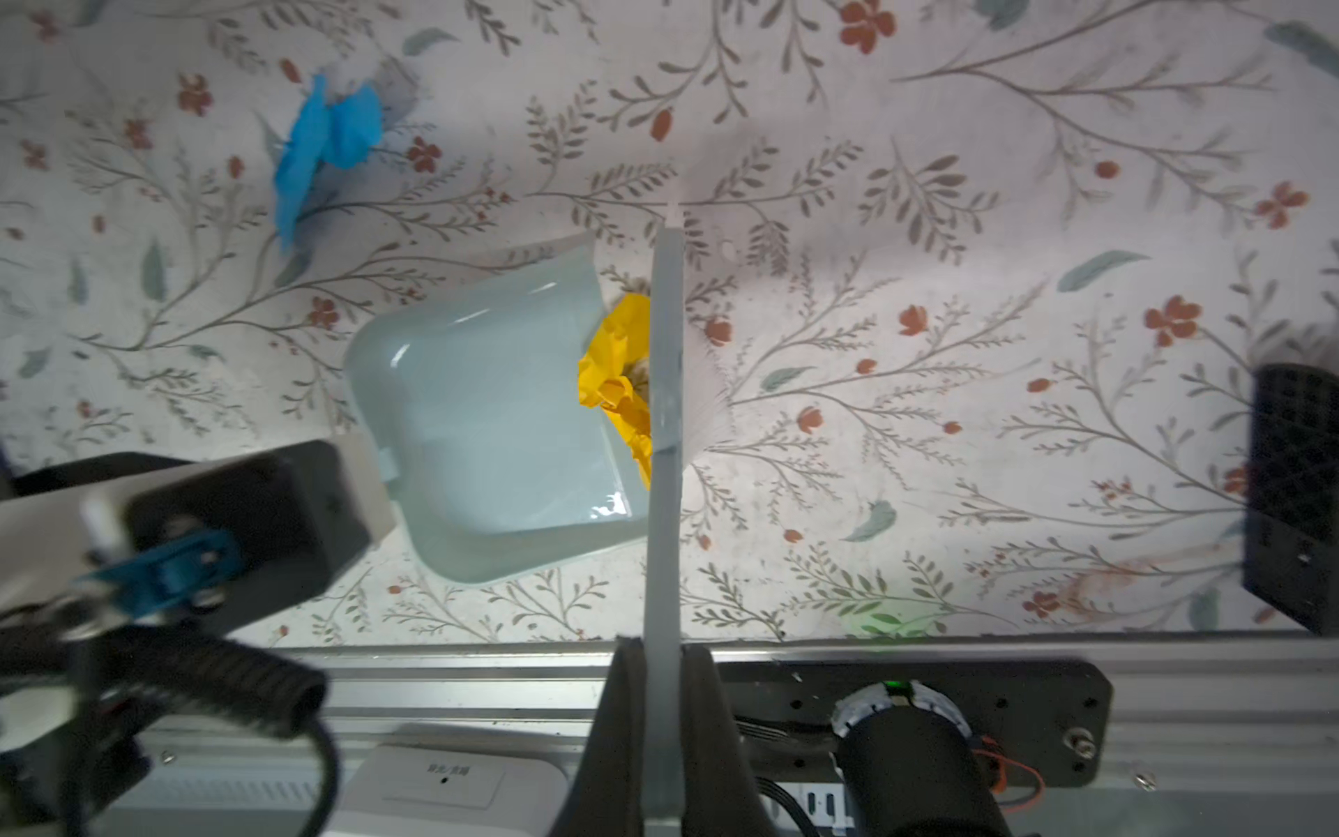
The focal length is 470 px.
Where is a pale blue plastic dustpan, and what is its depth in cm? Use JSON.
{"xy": [492, 420], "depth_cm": 23.1}
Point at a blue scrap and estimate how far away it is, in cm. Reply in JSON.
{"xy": [326, 143], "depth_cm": 18.9}
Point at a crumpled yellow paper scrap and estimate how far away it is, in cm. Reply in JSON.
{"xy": [623, 384], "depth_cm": 20.3}
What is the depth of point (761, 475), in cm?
22.4
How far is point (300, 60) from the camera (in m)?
0.19
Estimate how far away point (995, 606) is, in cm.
23.0
